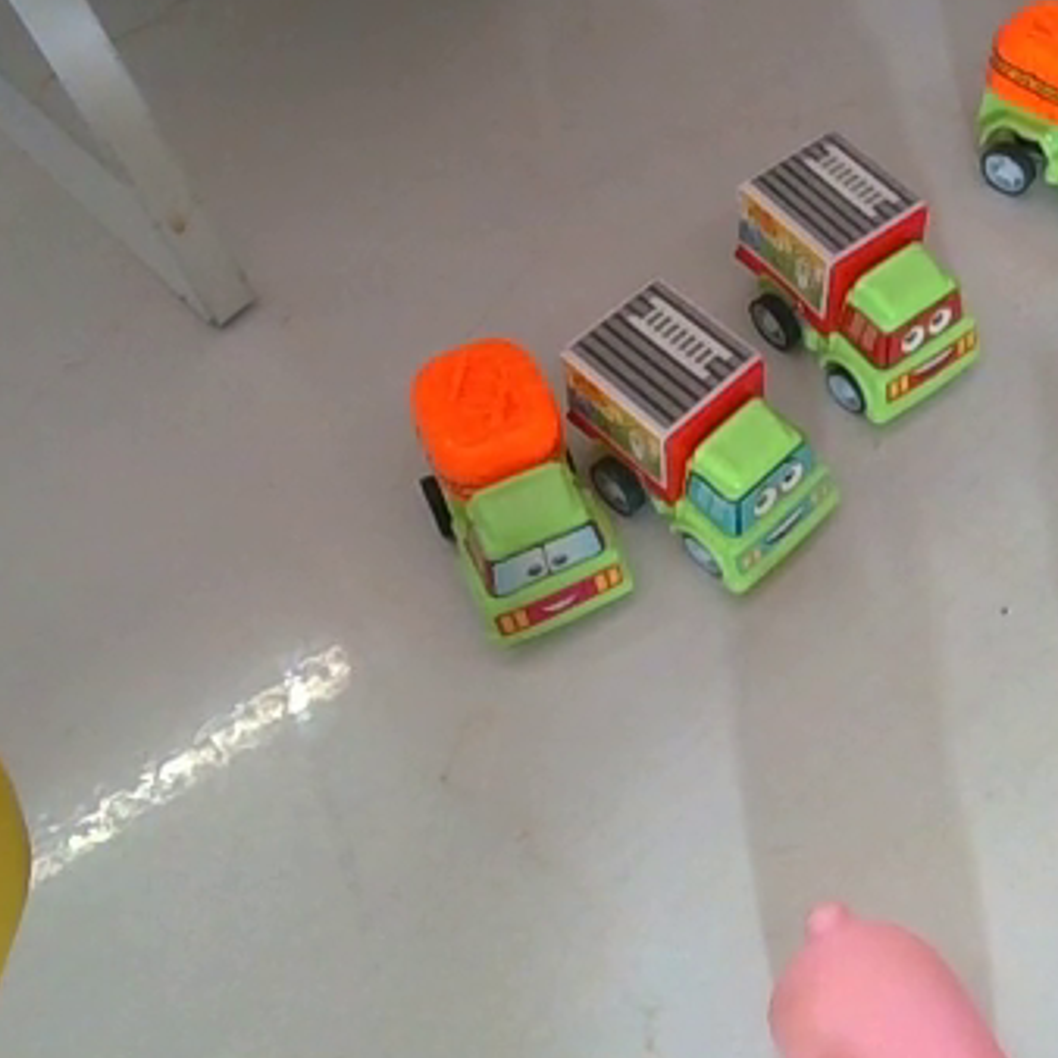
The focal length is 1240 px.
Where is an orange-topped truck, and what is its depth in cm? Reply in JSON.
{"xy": [530, 530], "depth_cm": 21.9}
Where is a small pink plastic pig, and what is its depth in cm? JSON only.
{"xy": [878, 1022], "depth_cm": 16.9}
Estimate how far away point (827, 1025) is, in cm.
17.0
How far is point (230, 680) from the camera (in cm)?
23.8
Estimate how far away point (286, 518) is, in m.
0.26
